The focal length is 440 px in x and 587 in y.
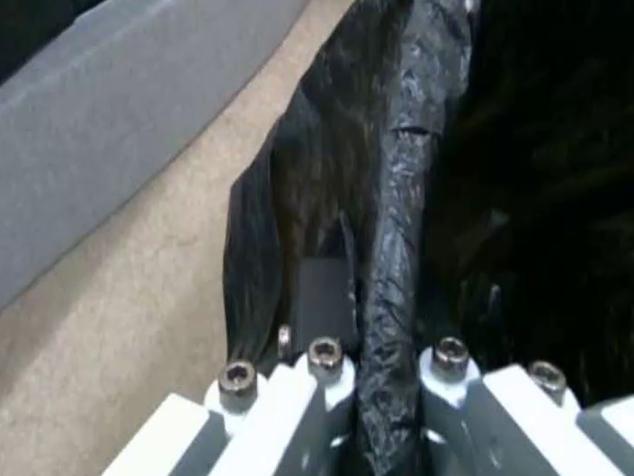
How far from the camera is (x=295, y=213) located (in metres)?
0.15

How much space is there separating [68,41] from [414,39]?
468 mm

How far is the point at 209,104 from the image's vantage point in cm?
66.3

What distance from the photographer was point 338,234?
128 millimetres

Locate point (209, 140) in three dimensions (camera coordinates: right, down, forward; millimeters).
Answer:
(-162, -110, 668)

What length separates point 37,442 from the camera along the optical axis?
436 millimetres

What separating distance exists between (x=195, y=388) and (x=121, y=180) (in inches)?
9.38

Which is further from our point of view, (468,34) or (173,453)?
(468,34)

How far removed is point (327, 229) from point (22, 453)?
0.45m

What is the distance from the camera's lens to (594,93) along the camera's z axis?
18.3cm

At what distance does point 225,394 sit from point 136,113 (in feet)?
1.73

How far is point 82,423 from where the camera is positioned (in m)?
0.45

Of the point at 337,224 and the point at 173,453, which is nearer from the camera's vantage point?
the point at 173,453

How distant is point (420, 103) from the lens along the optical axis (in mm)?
113

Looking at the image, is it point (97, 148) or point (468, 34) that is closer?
point (468, 34)

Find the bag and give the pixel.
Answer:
[397,222]

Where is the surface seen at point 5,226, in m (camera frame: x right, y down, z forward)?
(-0.331, -0.009, 0.463)

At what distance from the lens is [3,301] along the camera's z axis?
1.628 ft
